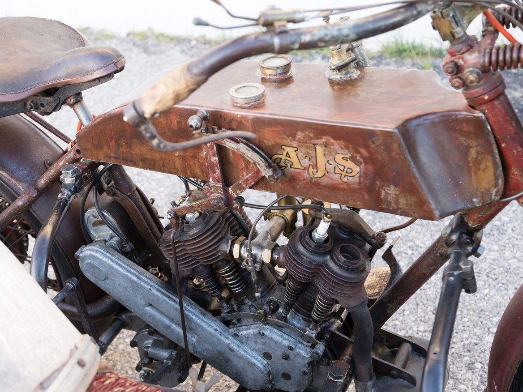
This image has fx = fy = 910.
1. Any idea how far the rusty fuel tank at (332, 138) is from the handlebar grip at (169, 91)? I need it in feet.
Approx. 0.9 feet.
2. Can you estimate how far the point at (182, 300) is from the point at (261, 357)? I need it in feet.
Approx. 0.5 feet.
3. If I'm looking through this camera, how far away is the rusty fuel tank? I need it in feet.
Approx. 4.2 feet.
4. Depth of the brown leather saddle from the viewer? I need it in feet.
Approx. 5.1 feet.
